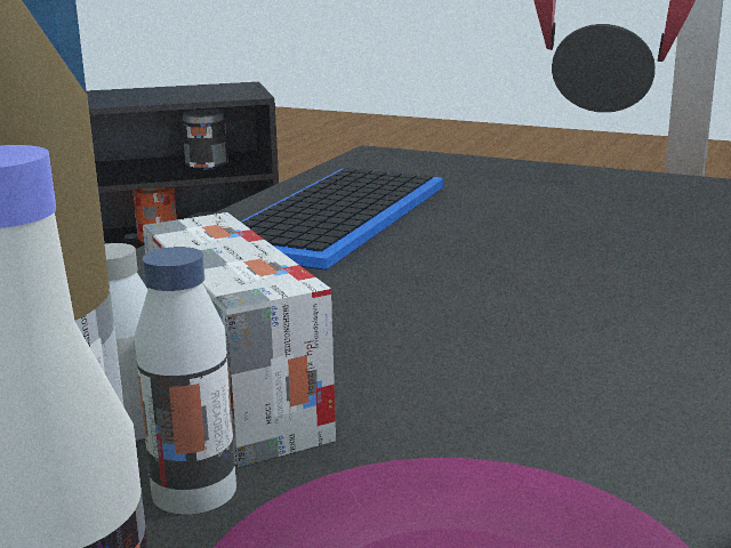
From the coaster at (603,67), how far is the box at (264,336) in centimeters? Use a full sentence. -> The direct distance between the coaster at (603,67) and the box at (264,336) works out to 51.9 cm.
Could you estimate how far the keyboard at (339,214) is from the camera in centimeters? Use a full sentence. -> The camera is separated from the keyboard at (339,214) by 96.3 cm.
Is pixel (40,500) at a shallower depth than the box at (264,336)? True or false? -> true
Is the coaster at (603,67) more than 200 cm from where the picture was taken? True or false? -> false
How much deeper does pixel (728,277) sit in the image than pixel (268,545) in centimeters? Use a full sentence. -> The range offset of pixel (728,277) beyond pixel (268,545) is 36.2 cm.
Check which of pixel (410,470) and the bottle at (26,376) is farther from the camera. Use a full sentence. -> Seen from the camera, of pixel (410,470) and the bottle at (26,376) the further one is pixel (410,470).
